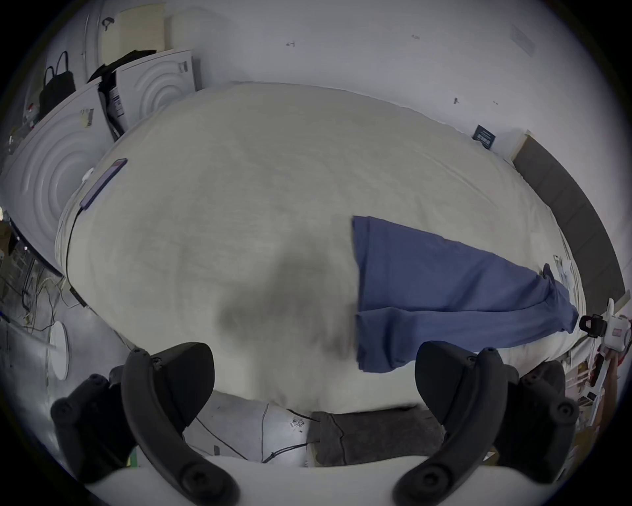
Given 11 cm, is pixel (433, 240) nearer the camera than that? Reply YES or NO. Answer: NO
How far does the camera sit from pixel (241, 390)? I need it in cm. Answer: 13.5 cm
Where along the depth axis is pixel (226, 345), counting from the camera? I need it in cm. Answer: 14.9 cm
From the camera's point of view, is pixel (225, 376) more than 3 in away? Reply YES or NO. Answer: YES
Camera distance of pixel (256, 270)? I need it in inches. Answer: 7.4 in
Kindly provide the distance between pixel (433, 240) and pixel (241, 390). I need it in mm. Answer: 290 mm
